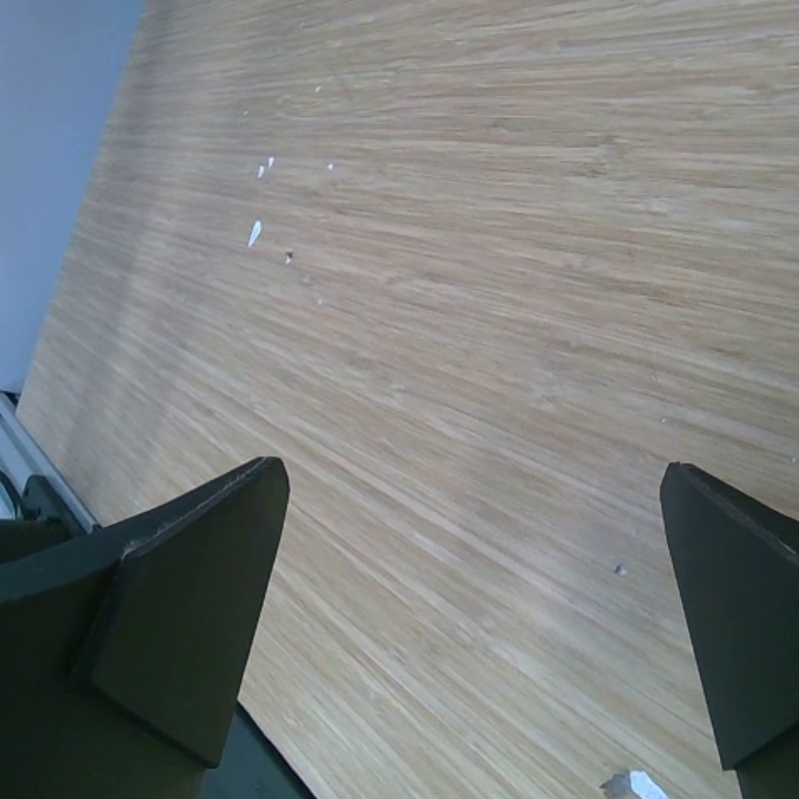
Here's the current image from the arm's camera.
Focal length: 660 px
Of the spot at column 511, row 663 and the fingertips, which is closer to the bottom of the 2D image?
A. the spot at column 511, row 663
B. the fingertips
A.
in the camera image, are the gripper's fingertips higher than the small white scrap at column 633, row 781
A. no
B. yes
B.
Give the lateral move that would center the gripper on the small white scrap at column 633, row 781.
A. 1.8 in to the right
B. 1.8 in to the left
A.
